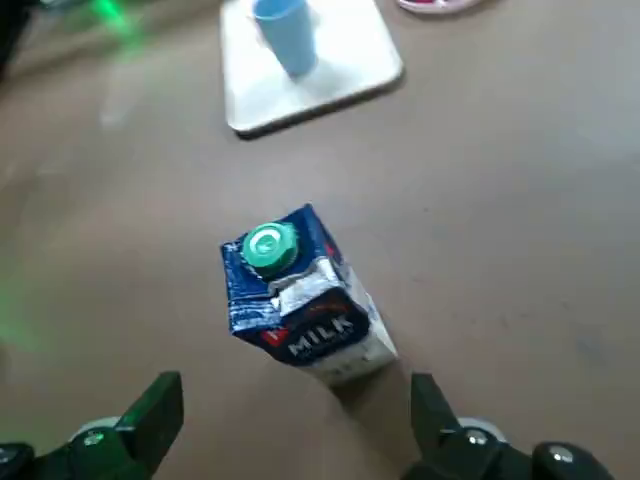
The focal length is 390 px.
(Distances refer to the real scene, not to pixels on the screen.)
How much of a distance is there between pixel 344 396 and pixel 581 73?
46.5cm

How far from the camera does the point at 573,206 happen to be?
388 millimetres

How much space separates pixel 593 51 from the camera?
0.47 m

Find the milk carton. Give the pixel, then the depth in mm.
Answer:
(300, 300), 207 mm

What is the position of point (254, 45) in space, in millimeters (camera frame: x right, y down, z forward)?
(-117, -342, 672)

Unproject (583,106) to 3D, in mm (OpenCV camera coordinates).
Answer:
(301, -155, 441)

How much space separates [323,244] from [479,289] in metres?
0.22

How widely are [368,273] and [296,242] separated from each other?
20.2cm

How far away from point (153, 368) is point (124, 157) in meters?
0.37

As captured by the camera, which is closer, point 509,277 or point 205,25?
point 509,277

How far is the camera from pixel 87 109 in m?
0.73

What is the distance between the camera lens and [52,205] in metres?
0.62

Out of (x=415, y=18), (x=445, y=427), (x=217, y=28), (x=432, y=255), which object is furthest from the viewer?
(x=217, y=28)

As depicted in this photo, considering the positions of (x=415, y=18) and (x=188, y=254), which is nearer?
(x=188, y=254)

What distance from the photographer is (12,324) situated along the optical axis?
0.52m

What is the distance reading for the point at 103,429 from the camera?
106 mm

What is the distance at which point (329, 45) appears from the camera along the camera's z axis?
0.61 meters

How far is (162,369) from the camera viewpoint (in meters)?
0.43
